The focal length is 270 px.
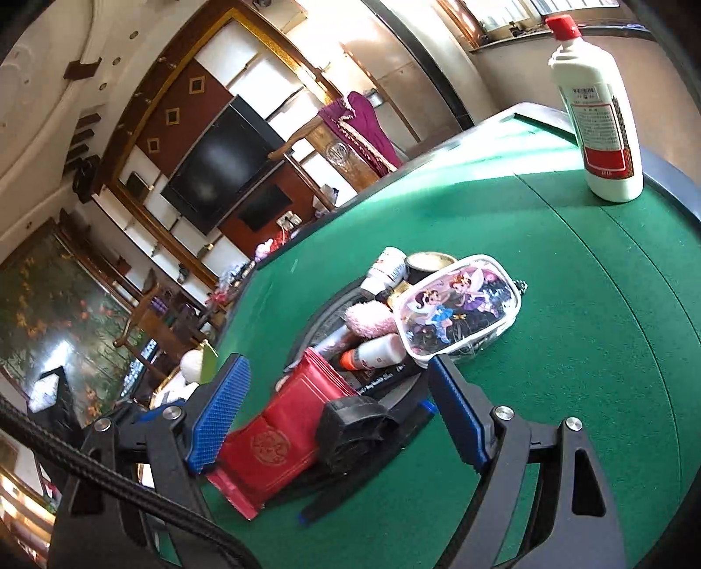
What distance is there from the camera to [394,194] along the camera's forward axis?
510mm

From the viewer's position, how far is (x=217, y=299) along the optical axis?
2.564 metres

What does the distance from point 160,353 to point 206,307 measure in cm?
131.7

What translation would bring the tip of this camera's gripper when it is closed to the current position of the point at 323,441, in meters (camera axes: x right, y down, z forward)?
(-0.010, 0.079, 0.053)

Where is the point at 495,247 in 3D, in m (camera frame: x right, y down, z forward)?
(0.169, -0.043, 0.250)

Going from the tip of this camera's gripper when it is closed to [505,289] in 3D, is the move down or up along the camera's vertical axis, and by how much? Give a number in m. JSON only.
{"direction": "up", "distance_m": 0.036}

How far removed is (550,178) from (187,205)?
265.5cm

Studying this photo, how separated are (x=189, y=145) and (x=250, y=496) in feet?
8.456

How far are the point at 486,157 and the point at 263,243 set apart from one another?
2380 mm

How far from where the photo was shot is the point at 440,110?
1.587 metres

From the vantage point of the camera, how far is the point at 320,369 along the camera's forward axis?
220mm

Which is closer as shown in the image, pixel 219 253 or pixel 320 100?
pixel 320 100

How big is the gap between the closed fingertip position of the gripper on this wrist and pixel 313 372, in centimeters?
9.6

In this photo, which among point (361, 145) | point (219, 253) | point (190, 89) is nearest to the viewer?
point (361, 145)

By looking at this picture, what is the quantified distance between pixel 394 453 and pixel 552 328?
157 mm

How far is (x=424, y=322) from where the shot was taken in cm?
19.3

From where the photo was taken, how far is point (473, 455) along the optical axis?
0.198 feet

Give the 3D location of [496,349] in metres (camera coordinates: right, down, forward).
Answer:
(0.127, 0.048, 0.184)

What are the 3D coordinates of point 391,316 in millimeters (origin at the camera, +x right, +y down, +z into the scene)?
(50, 24, 238)

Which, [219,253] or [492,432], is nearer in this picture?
[492,432]

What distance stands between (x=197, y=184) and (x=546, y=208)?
2497 millimetres

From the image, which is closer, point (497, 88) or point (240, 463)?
point (240, 463)

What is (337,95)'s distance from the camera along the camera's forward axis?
1611 mm

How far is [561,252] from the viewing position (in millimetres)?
184

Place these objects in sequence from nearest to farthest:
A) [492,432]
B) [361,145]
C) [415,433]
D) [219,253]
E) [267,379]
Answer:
[492,432], [415,433], [267,379], [361,145], [219,253]

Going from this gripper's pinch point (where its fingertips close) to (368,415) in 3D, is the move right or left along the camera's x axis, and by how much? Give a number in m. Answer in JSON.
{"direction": "right", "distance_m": 0.022}

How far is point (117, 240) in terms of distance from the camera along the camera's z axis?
8.188 feet
